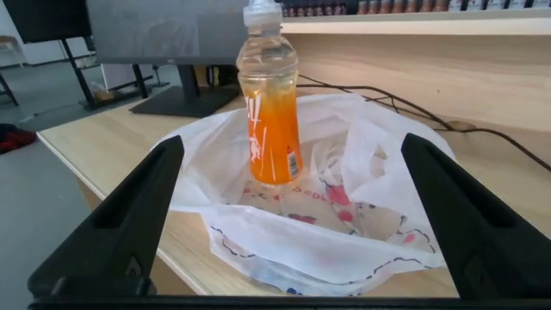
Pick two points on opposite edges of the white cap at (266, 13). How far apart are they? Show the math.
True size: about 3.7 cm
Opposite edges: (244, 13), (281, 13)
Apparent size = 281 - 244 = 37 px
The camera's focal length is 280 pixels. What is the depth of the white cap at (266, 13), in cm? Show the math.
Distance from the camera = focal length * true size / apparent size = 280 * 3.7 / 37 = 28.0 cm
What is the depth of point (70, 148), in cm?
54.8
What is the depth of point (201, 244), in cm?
30.3
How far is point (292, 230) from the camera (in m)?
0.254
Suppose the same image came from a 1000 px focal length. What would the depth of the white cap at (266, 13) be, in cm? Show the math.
Distance from the camera = focal length * true size / apparent size = 1000 * 3.7 / 37 = 100.0 cm
